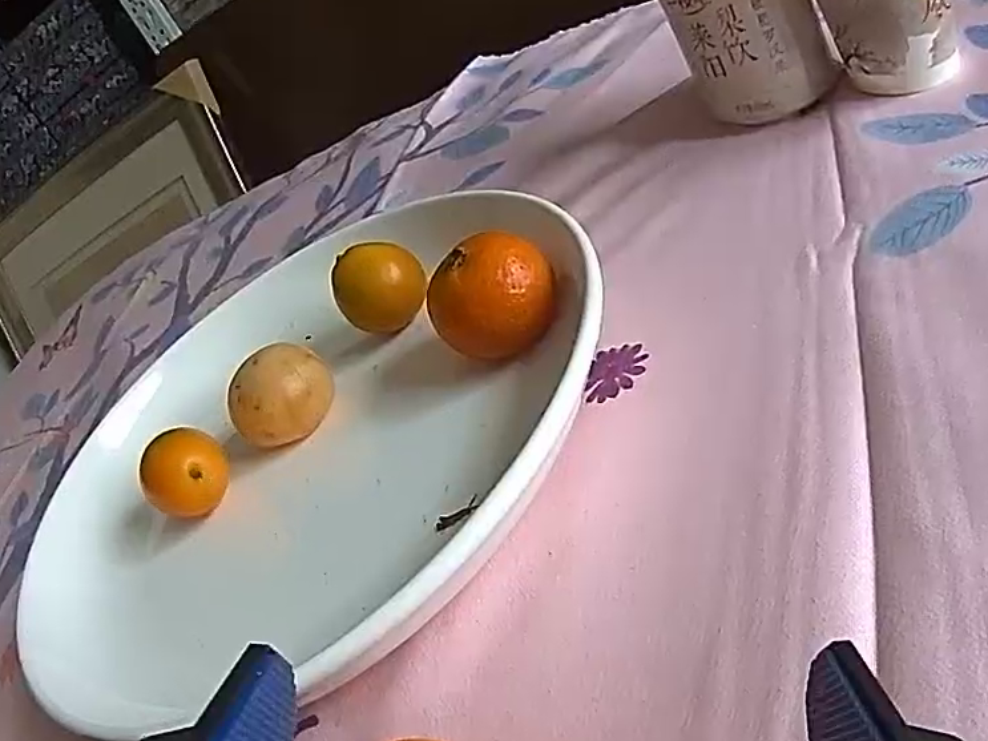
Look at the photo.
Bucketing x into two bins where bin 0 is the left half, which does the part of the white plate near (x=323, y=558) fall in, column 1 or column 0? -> column 0
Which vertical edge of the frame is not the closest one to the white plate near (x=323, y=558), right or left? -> right
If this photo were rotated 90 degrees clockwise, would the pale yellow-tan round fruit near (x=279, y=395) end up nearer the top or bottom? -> top
